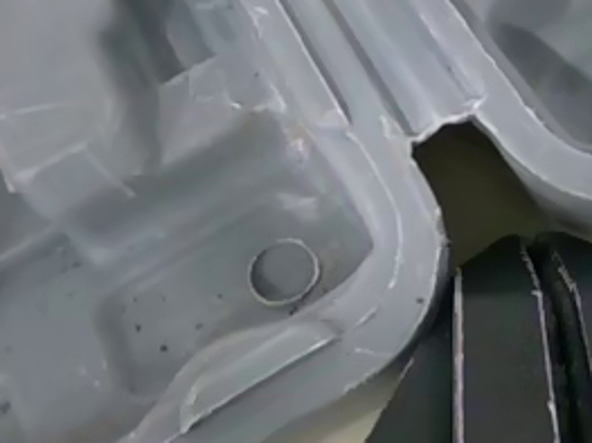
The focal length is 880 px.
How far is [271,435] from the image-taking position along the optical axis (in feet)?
0.254

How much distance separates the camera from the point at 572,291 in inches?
3.07

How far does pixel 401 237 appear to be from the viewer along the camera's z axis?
3.17 inches

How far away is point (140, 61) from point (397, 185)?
1.61 inches

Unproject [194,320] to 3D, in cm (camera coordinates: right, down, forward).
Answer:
(-1.1, 1.1, 10.0)

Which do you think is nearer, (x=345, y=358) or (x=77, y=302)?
(x=345, y=358)

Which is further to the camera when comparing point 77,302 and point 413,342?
point 77,302

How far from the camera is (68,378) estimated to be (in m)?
0.103

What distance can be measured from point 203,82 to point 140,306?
2.6 centimetres

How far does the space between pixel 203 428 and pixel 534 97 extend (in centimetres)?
4.3

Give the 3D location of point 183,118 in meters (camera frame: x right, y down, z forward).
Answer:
(-0.012, -0.012, 0.102)

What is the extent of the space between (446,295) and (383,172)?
0.013 metres

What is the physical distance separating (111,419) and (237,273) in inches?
0.79

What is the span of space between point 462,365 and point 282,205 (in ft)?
0.121

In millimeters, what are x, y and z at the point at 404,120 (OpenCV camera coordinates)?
(10, -10, 84)

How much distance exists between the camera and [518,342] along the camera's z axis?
0.072 m

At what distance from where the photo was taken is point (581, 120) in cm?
9.4

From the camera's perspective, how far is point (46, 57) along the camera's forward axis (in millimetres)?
104

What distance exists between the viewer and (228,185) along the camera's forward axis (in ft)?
0.338

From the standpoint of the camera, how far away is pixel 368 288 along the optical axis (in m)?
0.081
